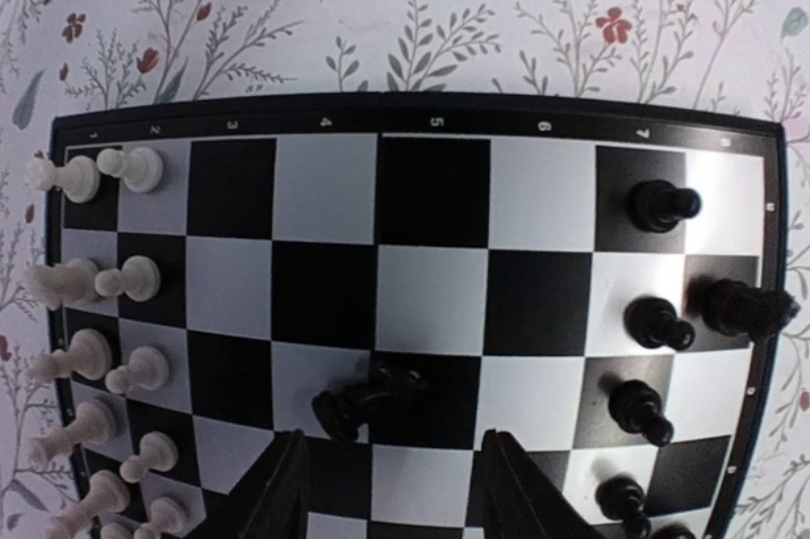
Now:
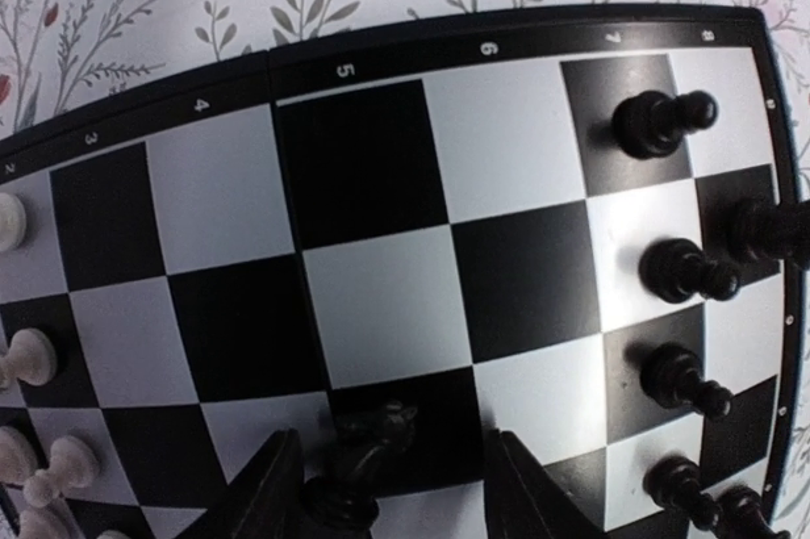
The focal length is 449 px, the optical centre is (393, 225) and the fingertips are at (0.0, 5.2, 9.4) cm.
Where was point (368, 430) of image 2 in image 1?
[391, 379]
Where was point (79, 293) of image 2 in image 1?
[194, 238]
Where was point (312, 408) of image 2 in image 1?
[356, 360]
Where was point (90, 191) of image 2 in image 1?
[222, 164]
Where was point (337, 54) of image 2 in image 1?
[433, 108]
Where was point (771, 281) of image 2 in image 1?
[739, 354]
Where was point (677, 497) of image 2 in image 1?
[620, 510]
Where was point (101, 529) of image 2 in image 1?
[150, 428]
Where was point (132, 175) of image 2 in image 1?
[260, 161]
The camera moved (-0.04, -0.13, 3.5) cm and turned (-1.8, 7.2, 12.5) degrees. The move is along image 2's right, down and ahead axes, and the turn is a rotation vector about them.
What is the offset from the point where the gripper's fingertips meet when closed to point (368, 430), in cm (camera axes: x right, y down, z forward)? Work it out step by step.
In image 1: (391, 379)
Lens distortion: too large to triangulate
Depth by eye ≈ 8.7 cm
Right of the camera ≈ -0.5 cm
Down from the camera ≈ 4.3 cm
Offset = (right, down, depth) - fingertips = (-0.5, 4.3, 8.7) - (0.0, 5.2, 9.4) = (-0.5, -0.9, -0.7) cm
Between the fingers? maybe
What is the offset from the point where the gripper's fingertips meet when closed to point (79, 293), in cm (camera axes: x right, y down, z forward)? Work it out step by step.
In image 1: (194, 238)
Lens distortion: too large to triangulate
Depth by eye ≈ 9.3 cm
Right of the camera ≈ -7.9 cm
Down from the camera ≈ 1.7 cm
Offset = (right, down, depth) - fingertips = (-7.9, 1.7, 9.3) - (0.0, 5.2, 9.4) = (-7.9, -3.5, -0.1) cm
Between the fingers? no
